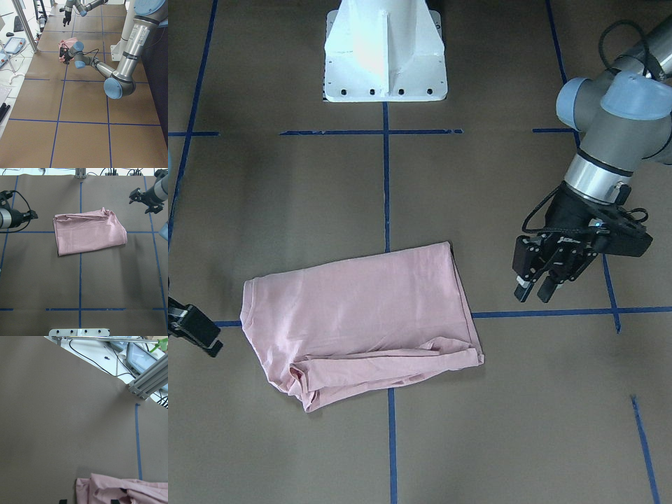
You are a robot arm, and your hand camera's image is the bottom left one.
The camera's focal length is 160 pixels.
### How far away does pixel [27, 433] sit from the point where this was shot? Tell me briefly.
About 0.279 m from the camera.

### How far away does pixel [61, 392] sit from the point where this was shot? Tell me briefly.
About 0.361 m from the camera.

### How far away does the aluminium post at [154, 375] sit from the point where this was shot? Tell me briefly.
About 0.431 m from the camera.

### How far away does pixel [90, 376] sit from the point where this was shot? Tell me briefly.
About 0.435 m from the camera.

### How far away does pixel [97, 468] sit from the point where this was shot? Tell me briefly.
About 0.319 m from the camera.

